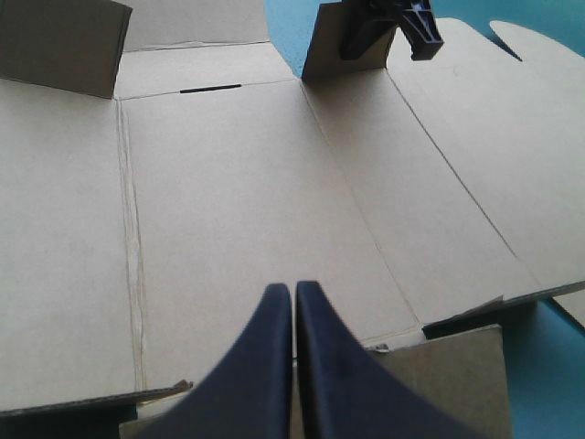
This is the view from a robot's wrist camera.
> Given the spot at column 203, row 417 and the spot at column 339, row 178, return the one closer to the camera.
spot at column 203, row 417
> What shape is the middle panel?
It is roughly a four-sided rectangle, seen at an angle.
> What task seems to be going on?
Folding a cardboard box
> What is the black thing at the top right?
It looks like part of another robot gripper.
